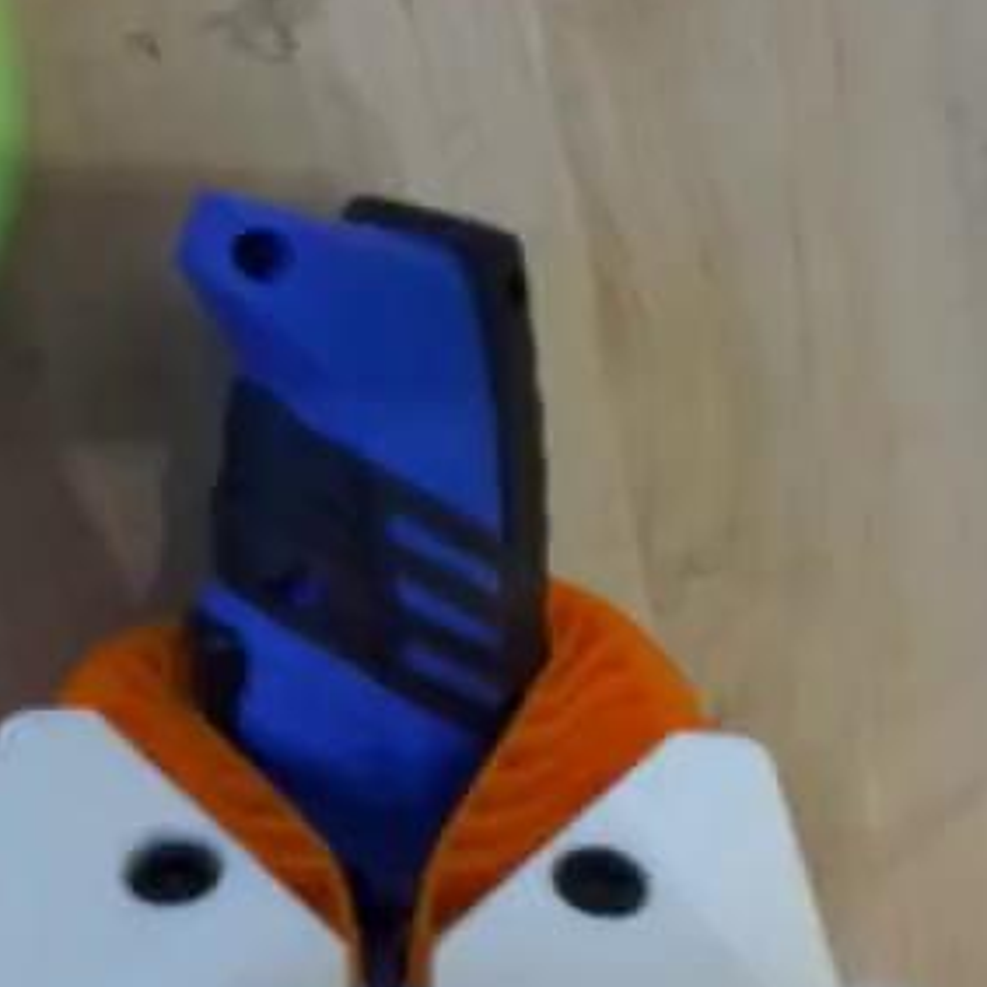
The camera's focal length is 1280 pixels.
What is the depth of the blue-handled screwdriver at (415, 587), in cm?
16.6
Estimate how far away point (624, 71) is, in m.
0.211
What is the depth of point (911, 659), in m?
0.287
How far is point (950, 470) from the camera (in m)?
0.278
